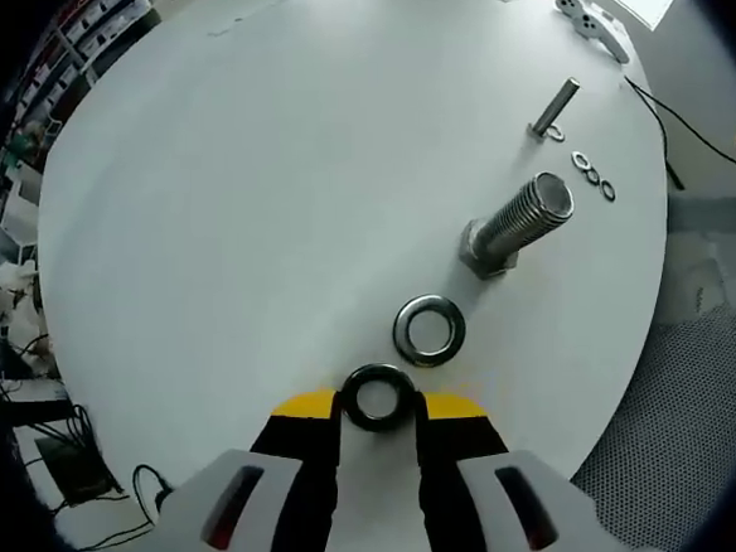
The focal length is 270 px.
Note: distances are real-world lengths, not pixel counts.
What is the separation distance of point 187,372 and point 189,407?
0.023 metres

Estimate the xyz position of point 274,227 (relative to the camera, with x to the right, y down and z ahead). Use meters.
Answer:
(-0.053, -0.027, 0.142)

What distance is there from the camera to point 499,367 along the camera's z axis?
12.3 cm

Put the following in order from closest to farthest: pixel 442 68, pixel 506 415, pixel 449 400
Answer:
pixel 449 400, pixel 506 415, pixel 442 68

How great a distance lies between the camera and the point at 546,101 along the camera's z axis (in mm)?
158

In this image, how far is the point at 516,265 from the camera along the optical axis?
0.120m

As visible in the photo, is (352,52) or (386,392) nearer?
(386,392)

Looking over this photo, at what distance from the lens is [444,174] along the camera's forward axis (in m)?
0.144

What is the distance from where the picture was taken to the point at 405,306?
0.130m

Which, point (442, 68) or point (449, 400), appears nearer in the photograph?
point (449, 400)

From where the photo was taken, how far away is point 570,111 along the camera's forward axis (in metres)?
0.156

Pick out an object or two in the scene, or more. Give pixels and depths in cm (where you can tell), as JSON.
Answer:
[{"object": "dark metal ring washer", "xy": [378, 397]}, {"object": "thick threaded steel stud", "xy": [519, 224], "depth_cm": 8.4}, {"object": "slimmer bolt", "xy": [556, 107], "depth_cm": 11.3}, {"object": "round white table", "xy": [270, 183], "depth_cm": 14.7}]

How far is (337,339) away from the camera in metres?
0.129

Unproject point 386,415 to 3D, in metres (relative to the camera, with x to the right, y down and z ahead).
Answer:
(0.009, 0.070, 0.121)

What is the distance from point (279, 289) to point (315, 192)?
58 mm

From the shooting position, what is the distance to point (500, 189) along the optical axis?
0.141m

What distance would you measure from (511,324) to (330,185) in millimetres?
126

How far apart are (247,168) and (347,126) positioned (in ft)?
0.229
